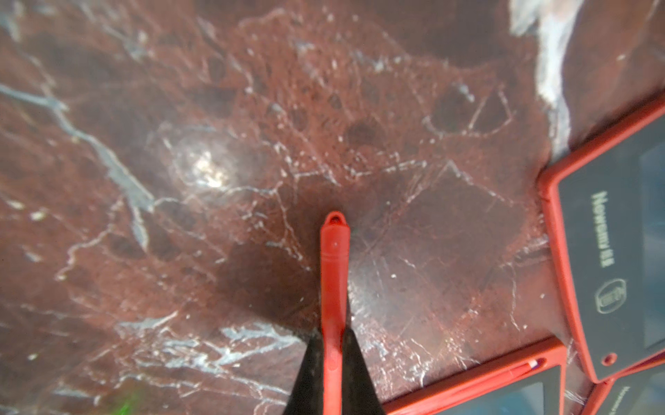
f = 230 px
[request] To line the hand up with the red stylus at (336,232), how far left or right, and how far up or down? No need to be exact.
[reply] 0.00 metres right, 0.05 metres up
